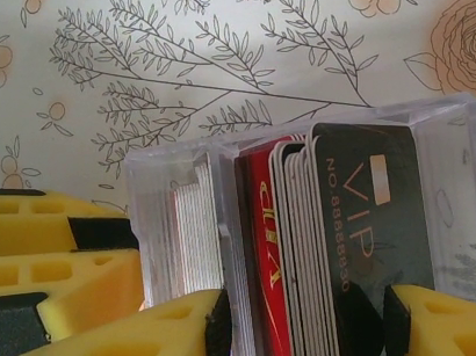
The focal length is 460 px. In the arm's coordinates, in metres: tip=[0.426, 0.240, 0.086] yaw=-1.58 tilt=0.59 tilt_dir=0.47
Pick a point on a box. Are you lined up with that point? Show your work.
Box: at (444, 147)
Where the gripper would land: (307, 307)
Offset right in the image ≈ 0.028 m
Offset up in the image ≈ 0.035 m
Image right, in the arm's axes = (cos(yaw), sin(yaw)) = (cos(-1.58), sin(-1.58)) = (-0.009, -1.000)
Image up, in the arm's axes = (-sin(yaw), cos(yaw)) = (1.000, -0.009)
Move = offset right · image right + offset up · image up = 0.028 · (-0.009, -1.000) + 0.035 · (1.000, -0.009) = (0.035, -0.028) m
New position = tip + move = (0.426, 0.240) + (0.035, -0.028) = (0.461, 0.212) m
Length of the move = √(0.035² + (-0.028)²) = 0.045 m
Lined up (within 0.02 m)? 0.045 ≥ 0.02, so no
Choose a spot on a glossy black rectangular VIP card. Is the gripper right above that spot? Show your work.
Glossy black rectangular VIP card: at (366, 161)
Where the gripper would land: (307, 307)
Offset right in the image ≈ 0.011 m
Offset up in the image ≈ 0.030 m
Image right, in the arm's axes = (cos(yaw), sin(yaw)) = (cos(-1.58), sin(-1.58)) = (-0.009, -1.000)
Image up, in the arm's axes = (-sin(yaw), cos(yaw)) = (1.000, -0.009)
Move = offset right · image right + offset up · image up = 0.011 · (-0.009, -1.000) + 0.030 · (1.000, -0.009) = (0.030, -0.011) m
New position = tip + move = (0.426, 0.240) + (0.030, -0.011) = (0.456, 0.229) m
Length of the move = √(0.030² + (-0.011)²) = 0.032 m
Lined up (within 0.02 m)? 0.032 ≥ 0.02, so no
